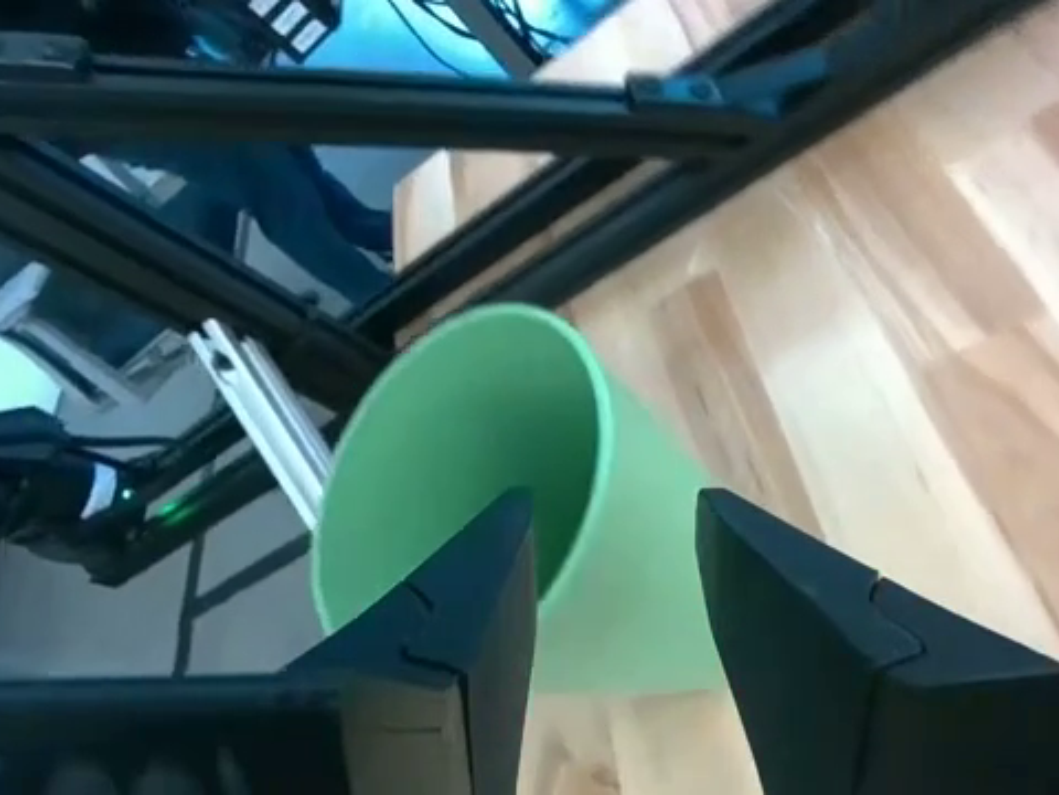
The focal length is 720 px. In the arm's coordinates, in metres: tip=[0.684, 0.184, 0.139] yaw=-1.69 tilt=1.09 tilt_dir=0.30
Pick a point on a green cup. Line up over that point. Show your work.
Green cup: at (497, 411)
Where the gripper would land: (907, 674)
Gap right in the image ≈ -0.062 m
Gap up in the image ≈ 0.058 m
Image right, in the arm's axes = (cos(yaw), sin(yaw)) = (cos(-1.69), sin(-1.69)) = (-0.119, -0.993)
Image up, in the arm's axes = (-sin(yaw), cos(yaw)) = (0.993, -0.119)
Move = gap right × image right + gap up × image up = -0.062 × (-0.119, -0.993) + 0.058 × (0.993, -0.119) = (0.065, 0.055) m
Target = tip + move = (0.684, 0.184) + (0.065, 0.055) = (0.749, 0.239) m
Distance to move = √(0.065² + 0.055²) = 0.085 m
Lined up already (within 0.02 m)? 0.085 ≥ 0.02, so no
